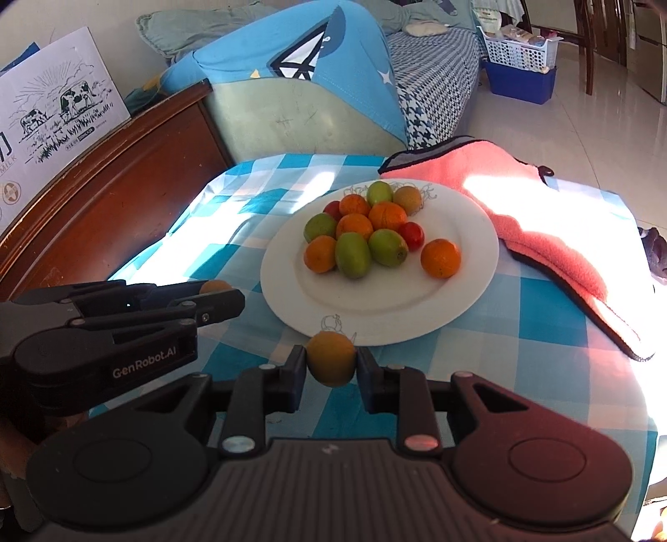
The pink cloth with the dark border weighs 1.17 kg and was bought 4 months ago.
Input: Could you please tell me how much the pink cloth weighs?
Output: The pink cloth weighs 1.17 kg.
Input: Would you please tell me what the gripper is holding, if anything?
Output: The gripper is holding a small, round, brownish-yellow fruit between its jaws.
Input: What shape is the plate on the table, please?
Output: Round
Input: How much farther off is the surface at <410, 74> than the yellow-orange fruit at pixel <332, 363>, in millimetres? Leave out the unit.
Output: 400
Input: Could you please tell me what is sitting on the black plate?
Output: The plate is actually white, and it has red, orange and green fruits on it.
